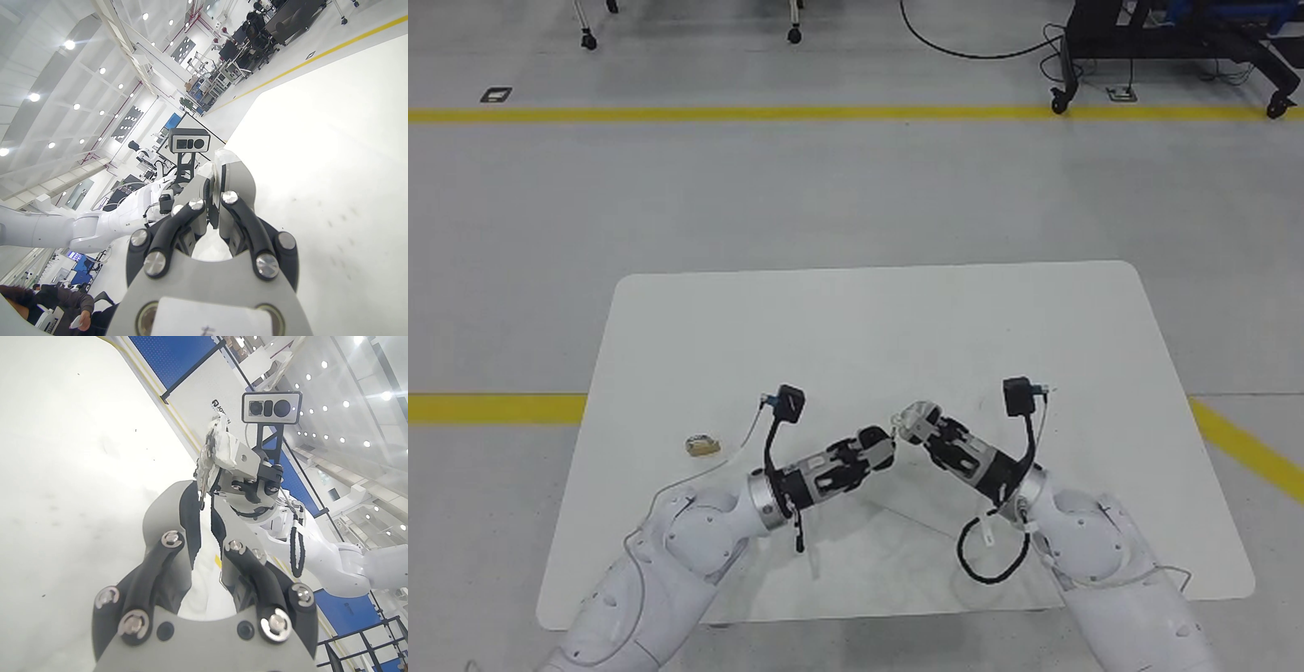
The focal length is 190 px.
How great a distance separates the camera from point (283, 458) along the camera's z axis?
2855 millimetres

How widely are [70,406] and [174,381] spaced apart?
3075 mm

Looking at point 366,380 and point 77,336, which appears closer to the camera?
point 77,336

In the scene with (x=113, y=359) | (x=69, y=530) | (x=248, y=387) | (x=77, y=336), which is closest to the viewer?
(x=69, y=530)

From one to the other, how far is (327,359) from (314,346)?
49.0cm

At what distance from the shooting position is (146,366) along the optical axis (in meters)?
2.797

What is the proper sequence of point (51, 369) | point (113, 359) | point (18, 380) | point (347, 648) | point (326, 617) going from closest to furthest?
point (18, 380), point (51, 369), point (113, 359), point (347, 648), point (326, 617)

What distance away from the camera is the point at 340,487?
594.6 cm

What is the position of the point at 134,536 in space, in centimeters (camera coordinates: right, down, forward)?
(-9.3, 4.4, 26.1)

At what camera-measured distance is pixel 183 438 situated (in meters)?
3.075

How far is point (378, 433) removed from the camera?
4299 mm

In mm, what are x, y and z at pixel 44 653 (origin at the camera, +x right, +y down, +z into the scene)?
(-114, 107, 133)

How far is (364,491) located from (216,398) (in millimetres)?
5005

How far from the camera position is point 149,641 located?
0.212ft

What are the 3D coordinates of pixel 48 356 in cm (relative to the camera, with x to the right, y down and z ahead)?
(-24.6, -23.1, 28.5)

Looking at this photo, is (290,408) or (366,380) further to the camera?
(366,380)

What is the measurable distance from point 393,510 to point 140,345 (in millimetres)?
6801

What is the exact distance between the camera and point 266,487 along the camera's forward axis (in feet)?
0.582

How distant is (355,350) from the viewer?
3.506m

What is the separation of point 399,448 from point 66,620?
618.9cm

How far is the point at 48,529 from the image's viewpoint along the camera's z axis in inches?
6.98

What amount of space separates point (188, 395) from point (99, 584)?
3196 mm

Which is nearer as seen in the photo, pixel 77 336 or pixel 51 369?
pixel 51 369
